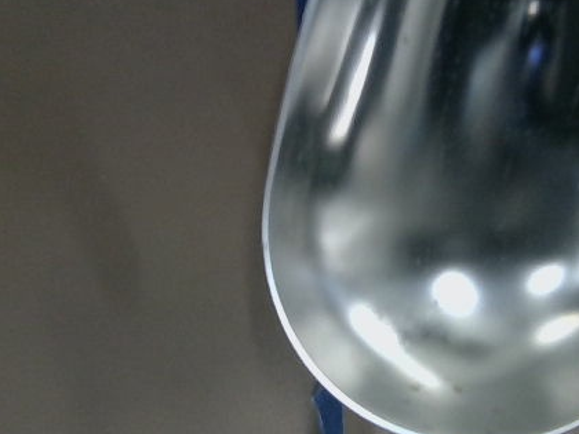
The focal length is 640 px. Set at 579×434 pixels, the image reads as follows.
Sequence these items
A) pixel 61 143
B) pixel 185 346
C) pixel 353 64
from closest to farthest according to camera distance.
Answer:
1. pixel 353 64
2. pixel 61 143
3. pixel 185 346

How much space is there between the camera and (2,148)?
0.537 feet

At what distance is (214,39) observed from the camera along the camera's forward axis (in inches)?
6.10

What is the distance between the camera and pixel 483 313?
154mm

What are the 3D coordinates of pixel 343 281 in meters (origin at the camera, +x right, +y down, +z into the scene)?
(0.013, 0.016, 0.153)

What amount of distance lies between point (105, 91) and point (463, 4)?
8.6 centimetres

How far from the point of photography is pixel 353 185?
148 millimetres

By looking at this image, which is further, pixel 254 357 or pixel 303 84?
pixel 254 357

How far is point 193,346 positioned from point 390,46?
0.333 ft

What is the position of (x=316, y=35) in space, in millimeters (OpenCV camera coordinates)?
(6, -40, 142)

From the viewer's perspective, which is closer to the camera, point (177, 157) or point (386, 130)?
point (386, 130)

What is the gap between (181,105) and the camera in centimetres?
16.1

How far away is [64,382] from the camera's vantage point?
189mm

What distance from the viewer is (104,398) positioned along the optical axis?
19.2 cm

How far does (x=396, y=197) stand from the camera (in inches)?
5.84

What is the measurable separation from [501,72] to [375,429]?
11.7 cm

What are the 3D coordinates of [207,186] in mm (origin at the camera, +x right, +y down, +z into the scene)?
(-21, -8, 169)

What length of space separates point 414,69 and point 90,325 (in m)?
0.113

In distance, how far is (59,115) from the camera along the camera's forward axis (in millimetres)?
161

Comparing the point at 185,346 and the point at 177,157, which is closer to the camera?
the point at 177,157

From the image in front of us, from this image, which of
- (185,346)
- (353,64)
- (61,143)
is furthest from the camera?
(185,346)

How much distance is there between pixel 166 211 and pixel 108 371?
0.054 meters
